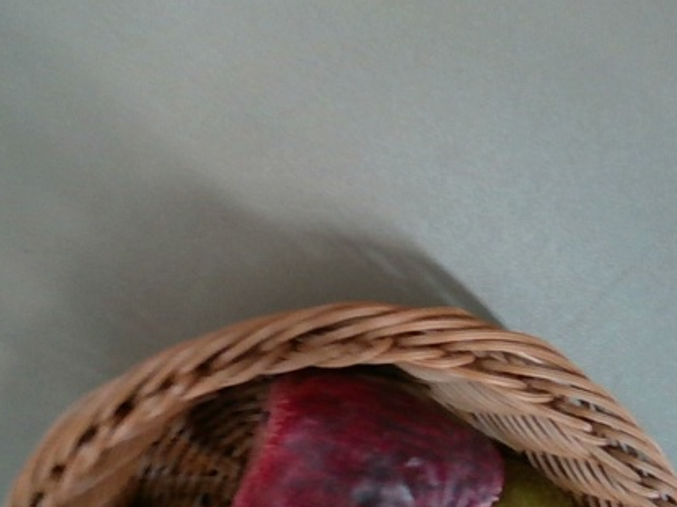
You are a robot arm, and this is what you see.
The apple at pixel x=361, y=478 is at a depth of 18.1cm.
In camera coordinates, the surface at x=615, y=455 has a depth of 20.7cm.
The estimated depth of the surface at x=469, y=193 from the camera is 24.3cm.
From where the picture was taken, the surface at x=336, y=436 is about 18.2cm away.
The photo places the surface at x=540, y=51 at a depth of 23.5cm.
